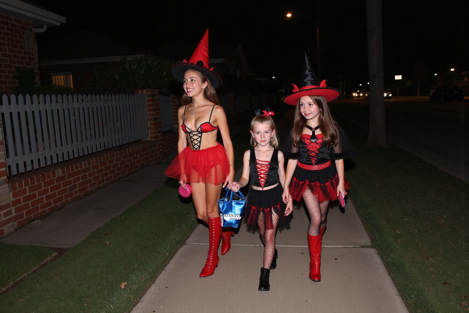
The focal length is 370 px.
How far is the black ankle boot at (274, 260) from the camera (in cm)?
383.2
